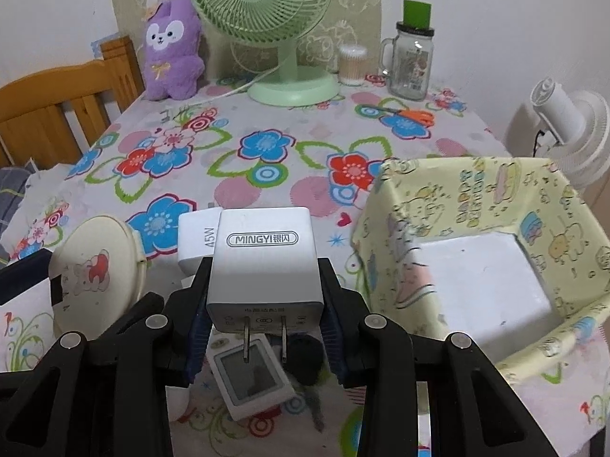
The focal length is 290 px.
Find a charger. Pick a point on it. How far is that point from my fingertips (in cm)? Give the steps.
Where the fingertips would meet: pixel (267, 272), depth ≈ 12.9 cm
Charger: pixel (266, 287), depth ≈ 9.4 cm
Forward = object depth − fingertip depth = 9.4 − 12.9 = -3.5 cm
Right of the fingertips ≈ -0.1 cm
Down from the fingertips ≈ -0.5 cm
Total distance = √(forward² + right² + down²) = √((-3.5)² + (-0.1)² + (-0.5)²) = 3.5 cm
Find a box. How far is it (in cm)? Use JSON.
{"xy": [429, 198], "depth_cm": 20.4}
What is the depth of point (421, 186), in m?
0.196
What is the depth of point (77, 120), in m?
0.715
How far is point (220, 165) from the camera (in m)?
0.367
